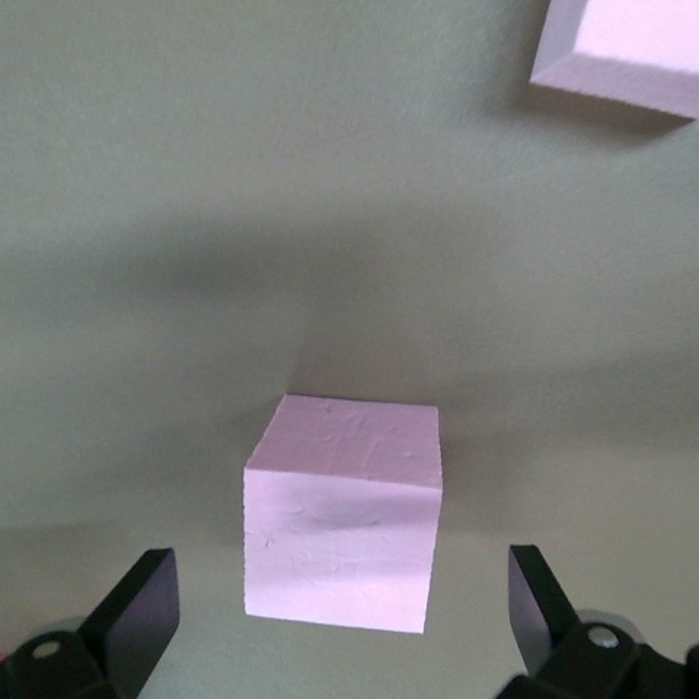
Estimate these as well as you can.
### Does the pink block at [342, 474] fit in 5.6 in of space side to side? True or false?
True.

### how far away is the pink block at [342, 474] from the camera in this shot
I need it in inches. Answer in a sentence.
The distance from the camera to the pink block at [342, 474] is 7 in.

